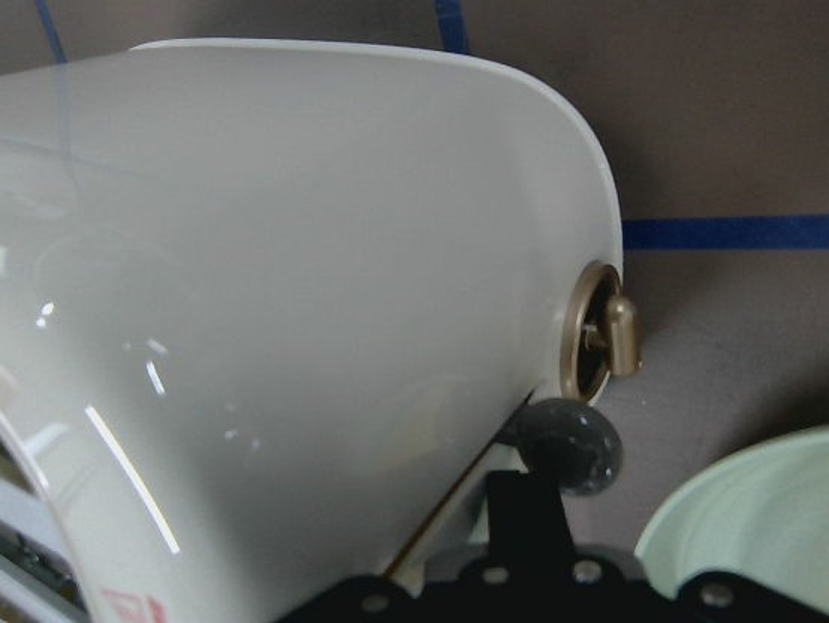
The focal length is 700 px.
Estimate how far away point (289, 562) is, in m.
0.111
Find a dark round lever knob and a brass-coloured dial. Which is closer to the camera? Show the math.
Dark round lever knob: pixel (569, 444), depth ≈ 15.8 cm
Brass-coloured dial: pixel (605, 339), depth ≈ 18.9 cm
Compare the depths: 15.8 < 18.9
Answer: dark round lever knob
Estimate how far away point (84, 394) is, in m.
0.099
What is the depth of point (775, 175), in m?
0.191
